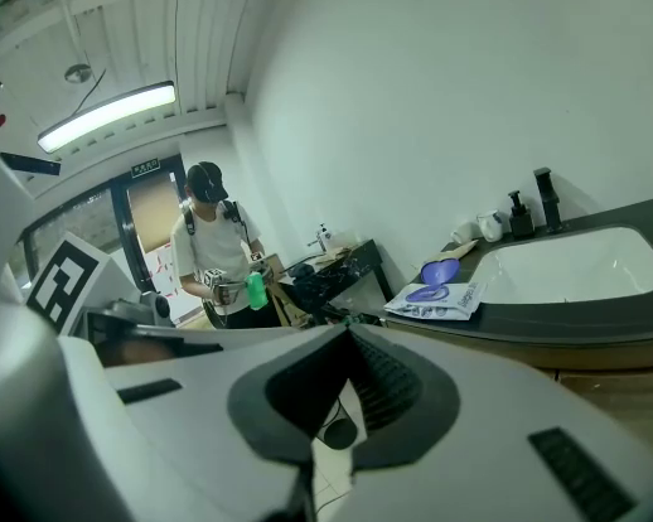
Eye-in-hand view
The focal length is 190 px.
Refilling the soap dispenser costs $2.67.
(1) Distance of the surface at <435, 187> from the lens?
Solution: The depth of the surface at <435, 187> is 0.623 m.
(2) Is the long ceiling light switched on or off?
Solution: The long ceiling light is switched on.
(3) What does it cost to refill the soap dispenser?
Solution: Refilling the soap dispenser costs $2.67.
(4) Please tell me the depth of the surface at <503, 337> as seen from the camera.
Solution: The depth of the surface at <503, 337> is 0.200 m.
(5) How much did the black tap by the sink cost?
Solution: The photo can't show what the tap cost, so I can't tell.
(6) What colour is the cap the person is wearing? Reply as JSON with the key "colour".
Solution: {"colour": "black"}
(7) What is the distance between the camera and the spot seen at <438, 270>?
Solution: The spot seen at <438, 270> sits 0.434 m from the camera.
